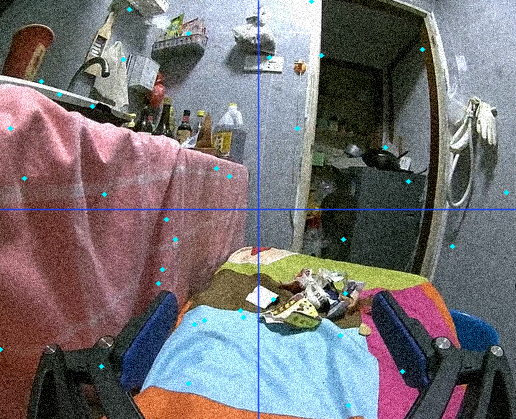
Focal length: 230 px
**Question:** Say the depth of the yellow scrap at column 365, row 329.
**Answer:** 26.9 cm

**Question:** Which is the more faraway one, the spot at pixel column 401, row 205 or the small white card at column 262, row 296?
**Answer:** the spot at pixel column 401, row 205

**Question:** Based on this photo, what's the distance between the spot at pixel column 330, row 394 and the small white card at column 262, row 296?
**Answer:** 19.0 cm

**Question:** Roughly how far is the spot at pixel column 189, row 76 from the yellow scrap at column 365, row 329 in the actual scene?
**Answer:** 115.4 cm

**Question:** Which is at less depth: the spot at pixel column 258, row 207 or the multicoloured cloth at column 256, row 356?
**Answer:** the multicoloured cloth at column 256, row 356

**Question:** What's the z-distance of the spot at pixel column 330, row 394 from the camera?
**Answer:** 16.7 cm

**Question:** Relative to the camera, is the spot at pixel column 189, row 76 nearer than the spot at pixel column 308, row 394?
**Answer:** no

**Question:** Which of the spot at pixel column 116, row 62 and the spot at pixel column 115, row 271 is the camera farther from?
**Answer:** the spot at pixel column 116, row 62

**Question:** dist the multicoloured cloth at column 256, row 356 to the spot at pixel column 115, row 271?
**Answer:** 18.2 cm

